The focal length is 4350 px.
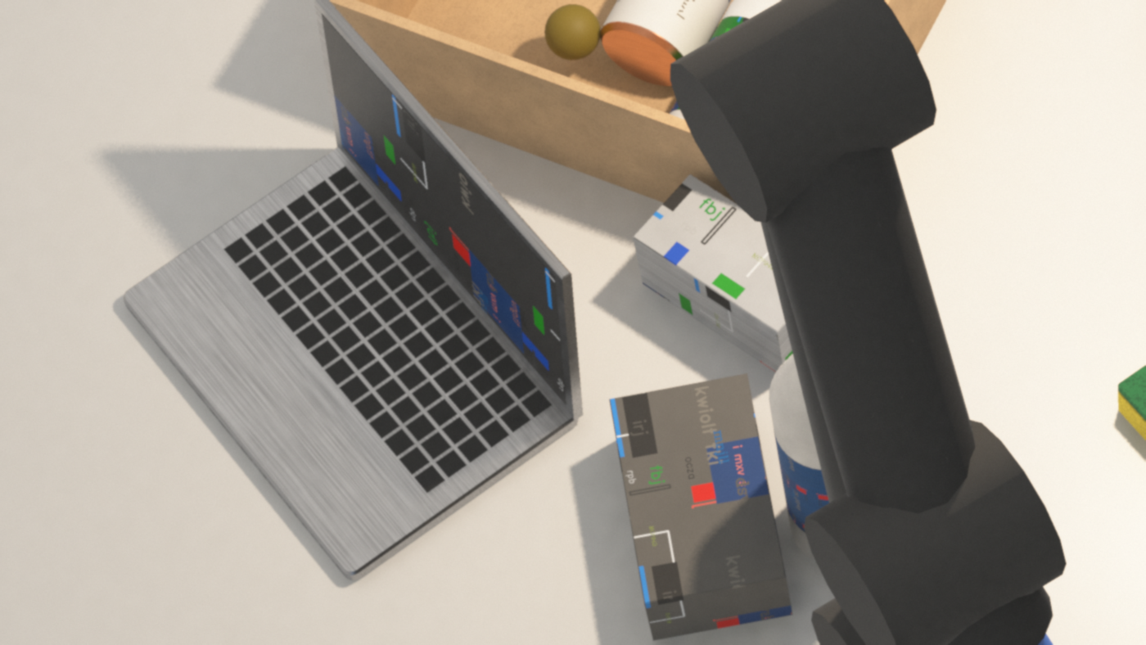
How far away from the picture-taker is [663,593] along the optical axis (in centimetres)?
298.5

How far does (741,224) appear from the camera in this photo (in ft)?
10.209

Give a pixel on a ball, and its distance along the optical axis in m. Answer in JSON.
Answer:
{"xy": [572, 32], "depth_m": 3.217}

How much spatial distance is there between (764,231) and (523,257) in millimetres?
605

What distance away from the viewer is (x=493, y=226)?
9.935 ft

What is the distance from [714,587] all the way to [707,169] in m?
0.327

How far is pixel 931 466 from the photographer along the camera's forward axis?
2.345 meters

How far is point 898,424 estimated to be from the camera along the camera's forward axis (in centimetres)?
233.8

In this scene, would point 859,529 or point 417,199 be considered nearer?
point 859,529

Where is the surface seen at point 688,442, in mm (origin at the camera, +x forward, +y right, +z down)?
(3040, 81, 84)

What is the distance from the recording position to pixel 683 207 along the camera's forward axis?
3.125 metres

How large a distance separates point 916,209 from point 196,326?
534mm

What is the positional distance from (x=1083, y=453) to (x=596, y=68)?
0.488 meters

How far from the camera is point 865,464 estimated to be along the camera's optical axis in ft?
7.715

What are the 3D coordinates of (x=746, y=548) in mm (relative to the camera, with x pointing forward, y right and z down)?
(2994, 119, 155)

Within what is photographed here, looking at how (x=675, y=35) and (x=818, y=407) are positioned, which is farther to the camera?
(x=675, y=35)

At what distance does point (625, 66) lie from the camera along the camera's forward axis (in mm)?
3249

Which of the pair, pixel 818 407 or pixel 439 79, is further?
pixel 439 79
